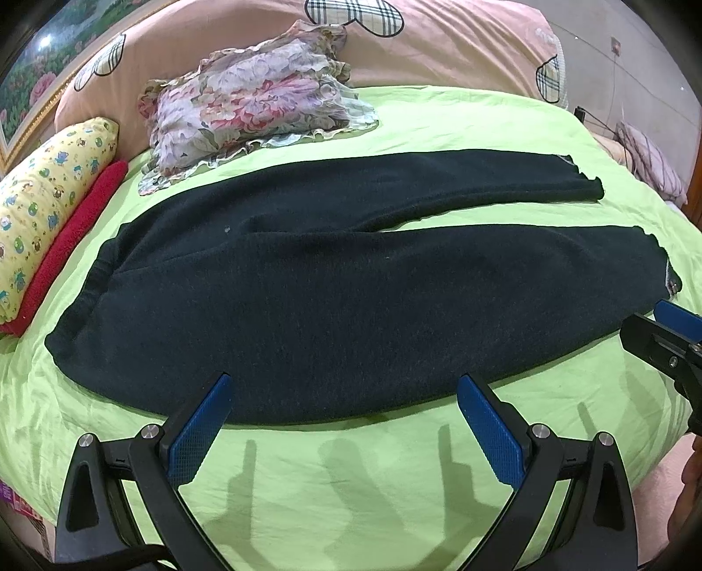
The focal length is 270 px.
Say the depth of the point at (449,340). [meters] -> 0.165 m.
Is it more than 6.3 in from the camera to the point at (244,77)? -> Yes.
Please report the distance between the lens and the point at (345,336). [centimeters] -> 18.0 cm.
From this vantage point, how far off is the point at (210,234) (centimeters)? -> 27.4 cm.
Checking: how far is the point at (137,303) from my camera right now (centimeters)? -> 21.9 cm.
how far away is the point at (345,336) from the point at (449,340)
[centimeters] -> 6.9 cm.
